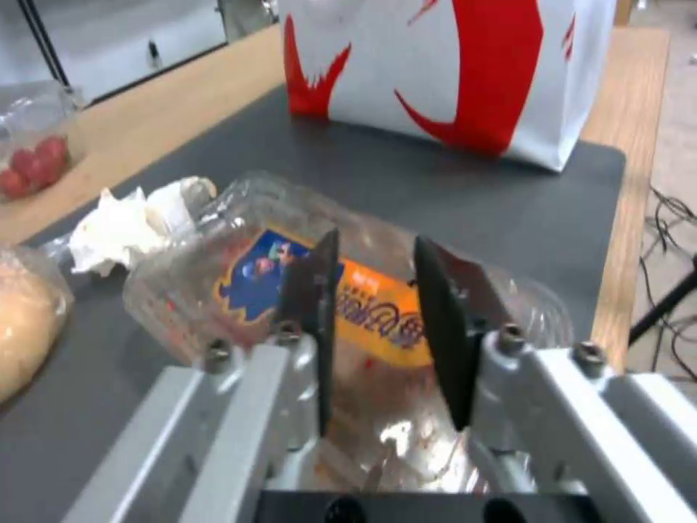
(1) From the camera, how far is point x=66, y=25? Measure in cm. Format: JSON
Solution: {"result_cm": 217.8}
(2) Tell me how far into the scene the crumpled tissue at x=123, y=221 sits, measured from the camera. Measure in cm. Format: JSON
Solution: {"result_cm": 23.5}
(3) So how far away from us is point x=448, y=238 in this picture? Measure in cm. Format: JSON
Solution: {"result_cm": 24.2}
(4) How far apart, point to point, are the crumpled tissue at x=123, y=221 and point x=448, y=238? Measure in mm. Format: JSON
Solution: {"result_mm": 220}
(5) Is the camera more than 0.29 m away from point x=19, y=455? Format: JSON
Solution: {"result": false}
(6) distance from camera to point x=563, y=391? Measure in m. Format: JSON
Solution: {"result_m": 0.063}
